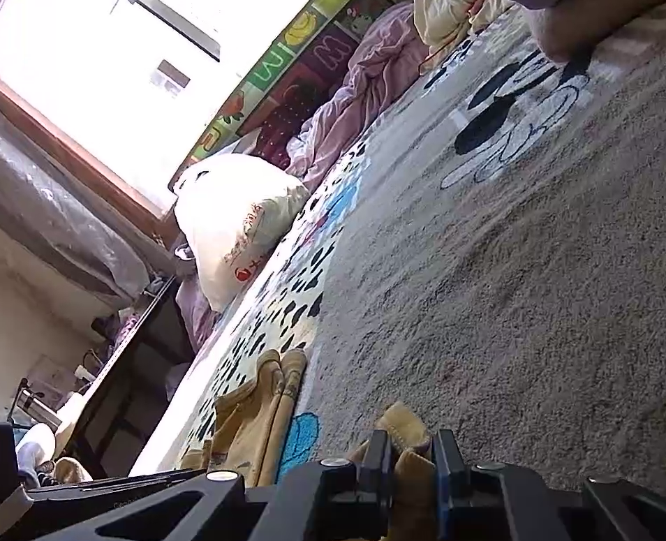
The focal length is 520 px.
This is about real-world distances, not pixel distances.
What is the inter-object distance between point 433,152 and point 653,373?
0.395m

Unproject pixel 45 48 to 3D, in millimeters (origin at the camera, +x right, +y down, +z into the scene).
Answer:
(-1278, -977, 1865)

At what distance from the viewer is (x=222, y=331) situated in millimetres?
1087

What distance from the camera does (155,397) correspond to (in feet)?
7.837

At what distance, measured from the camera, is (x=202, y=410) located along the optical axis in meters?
0.642

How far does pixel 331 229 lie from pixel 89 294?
192.8 cm

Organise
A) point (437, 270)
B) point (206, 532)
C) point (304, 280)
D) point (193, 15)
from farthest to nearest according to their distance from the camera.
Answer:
point (193, 15)
point (304, 280)
point (437, 270)
point (206, 532)

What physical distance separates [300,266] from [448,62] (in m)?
0.541

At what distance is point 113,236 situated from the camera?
6.581 feet

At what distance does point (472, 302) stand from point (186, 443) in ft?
1.588

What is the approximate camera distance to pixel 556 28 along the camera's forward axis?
1.018ft

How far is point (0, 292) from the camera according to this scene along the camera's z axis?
7.336 feet

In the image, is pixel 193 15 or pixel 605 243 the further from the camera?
pixel 193 15

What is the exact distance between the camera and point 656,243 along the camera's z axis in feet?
0.451

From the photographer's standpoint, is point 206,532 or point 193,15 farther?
point 193,15

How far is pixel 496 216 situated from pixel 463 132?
18.9 centimetres

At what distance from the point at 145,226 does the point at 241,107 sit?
2.234 feet

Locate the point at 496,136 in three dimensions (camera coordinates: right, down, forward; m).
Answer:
(0.116, -0.100, 0.358)

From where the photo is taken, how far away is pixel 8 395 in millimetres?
1898

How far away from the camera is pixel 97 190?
2.042m

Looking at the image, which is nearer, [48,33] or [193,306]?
[193,306]

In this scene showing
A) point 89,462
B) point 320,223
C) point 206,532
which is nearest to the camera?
point 206,532

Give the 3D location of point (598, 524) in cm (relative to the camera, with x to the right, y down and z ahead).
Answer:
(4.0, 3.9, 6.5)
